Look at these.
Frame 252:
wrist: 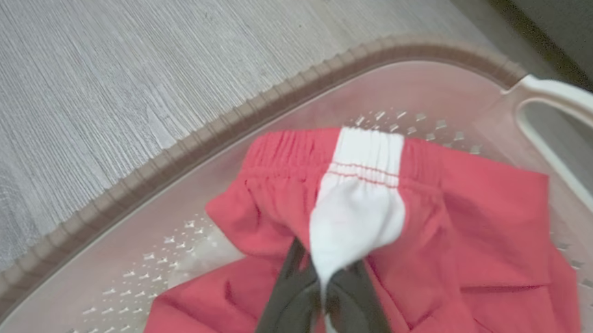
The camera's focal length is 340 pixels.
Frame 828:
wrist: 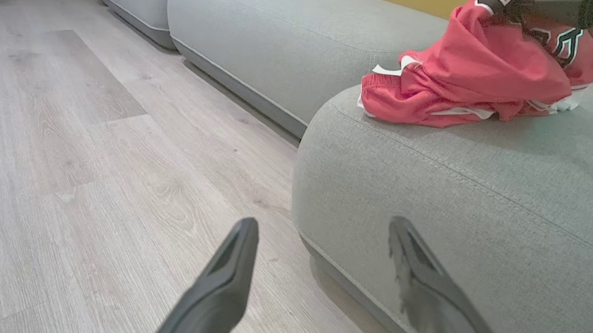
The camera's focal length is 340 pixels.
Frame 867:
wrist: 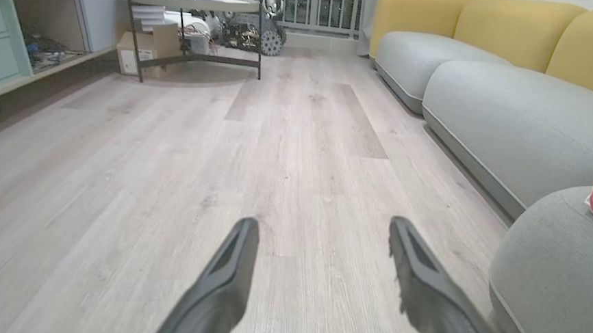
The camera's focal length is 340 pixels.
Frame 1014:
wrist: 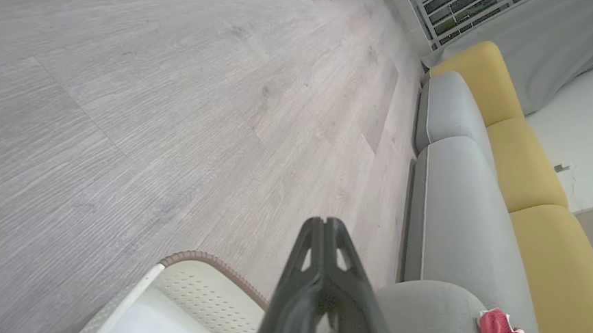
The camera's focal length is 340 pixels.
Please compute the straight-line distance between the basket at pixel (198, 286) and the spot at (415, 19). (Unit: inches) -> It's about 147.8 in.
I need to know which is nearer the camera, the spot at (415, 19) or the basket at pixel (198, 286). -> The basket at pixel (198, 286), it seems.
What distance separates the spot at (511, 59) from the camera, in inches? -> The depth is 125.7 in.
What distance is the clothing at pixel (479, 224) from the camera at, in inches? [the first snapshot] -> Estimated at 6.6 in.
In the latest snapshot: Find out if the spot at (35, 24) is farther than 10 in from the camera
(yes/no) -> Yes
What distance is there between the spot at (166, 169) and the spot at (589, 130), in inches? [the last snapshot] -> Around 127.3 in.
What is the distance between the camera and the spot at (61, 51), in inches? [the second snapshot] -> It's about 63.8 in away.
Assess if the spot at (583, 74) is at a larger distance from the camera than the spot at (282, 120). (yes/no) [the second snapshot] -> No
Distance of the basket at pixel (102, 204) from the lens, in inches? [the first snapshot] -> Maybe 5.3 in.
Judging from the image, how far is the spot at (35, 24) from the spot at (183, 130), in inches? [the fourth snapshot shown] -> Looks like 10.4 in.
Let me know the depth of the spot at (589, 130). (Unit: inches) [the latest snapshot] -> 97.6 in from the camera.
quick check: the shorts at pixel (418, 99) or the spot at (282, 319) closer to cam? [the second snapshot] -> It's the shorts at pixel (418, 99).
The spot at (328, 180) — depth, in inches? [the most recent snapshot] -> Roughly 41.1 in.
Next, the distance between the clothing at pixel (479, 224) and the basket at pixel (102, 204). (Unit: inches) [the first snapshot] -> Best guess: 6.9 in.
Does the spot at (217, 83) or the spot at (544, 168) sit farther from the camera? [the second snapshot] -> The spot at (217, 83) sits farther back.
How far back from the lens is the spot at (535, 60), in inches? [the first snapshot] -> Looks like 13.2 in.
